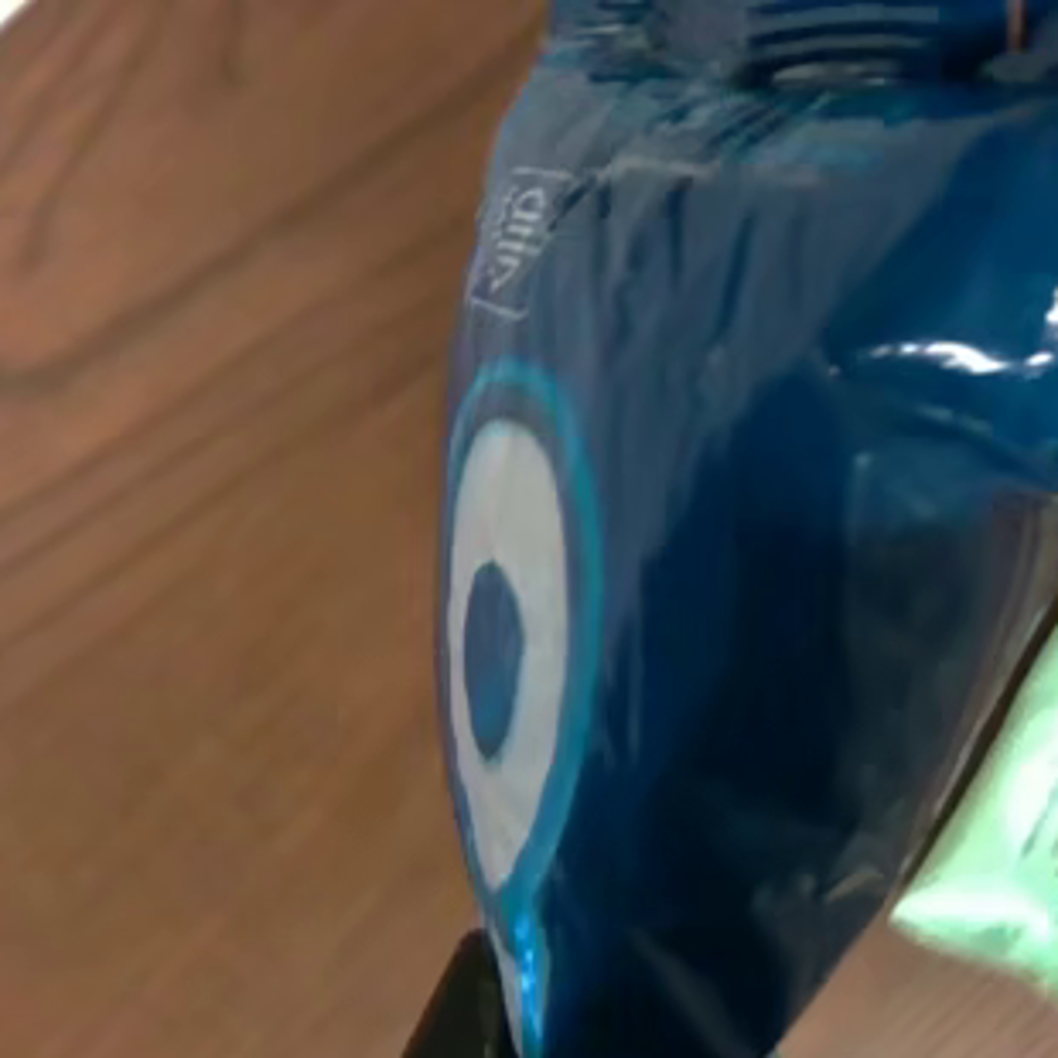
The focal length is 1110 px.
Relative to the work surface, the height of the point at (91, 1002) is 0.0 centimeters.
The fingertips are 18.1 centimeters off the work surface.
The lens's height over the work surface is 27.6 centimeters.
